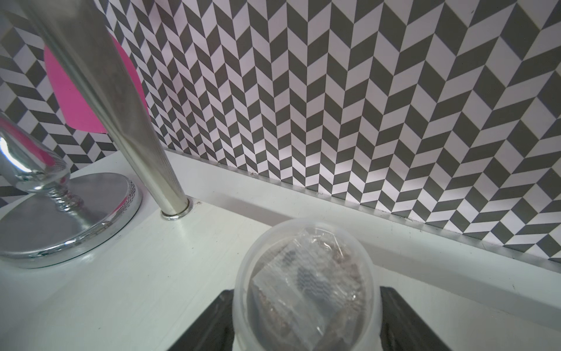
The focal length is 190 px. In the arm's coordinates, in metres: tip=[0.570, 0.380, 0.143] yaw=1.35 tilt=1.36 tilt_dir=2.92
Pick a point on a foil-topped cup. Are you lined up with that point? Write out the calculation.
Foil-topped cup: pixel (307, 273)
Where the gripper would land, going straight down: (297, 295)
Offset right in the picture ≈ 0.004 m
Offset up in the picture ≈ 0.005 m
Picture right, in the arm's axes = (cos(yaw), sin(yaw)) = (cos(1.35), sin(1.35)) = (0.219, 0.976)
Picture up, in the arm's axes = (-sin(yaw), cos(yaw)) = (-0.976, 0.219)
Move = offset right × picture right + offset up × picture up = 0.004 × (0.219, 0.976) + 0.005 × (-0.976, 0.219) = (-0.004, 0.005) m
Goal = tip + move = (0.570, 0.380) + (-0.004, 0.005) = (0.566, 0.385) m
Distance to move = √((-0.004)² + 0.005²) = 0.006 m
Lined up (within 0.02 m)? 0.006 < 0.02, so yes
